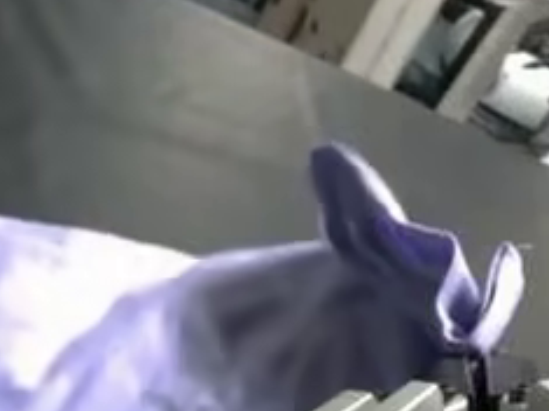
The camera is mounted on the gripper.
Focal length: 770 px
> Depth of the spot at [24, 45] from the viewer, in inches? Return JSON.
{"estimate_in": 18.7}
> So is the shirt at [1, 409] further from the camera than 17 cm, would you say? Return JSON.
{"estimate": true}
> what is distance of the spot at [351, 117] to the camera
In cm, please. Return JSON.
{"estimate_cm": 59.5}
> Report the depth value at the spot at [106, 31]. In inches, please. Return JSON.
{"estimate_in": 20.7}
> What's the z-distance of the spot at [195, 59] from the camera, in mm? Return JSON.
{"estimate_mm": 551}
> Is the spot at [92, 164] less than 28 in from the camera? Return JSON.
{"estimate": true}
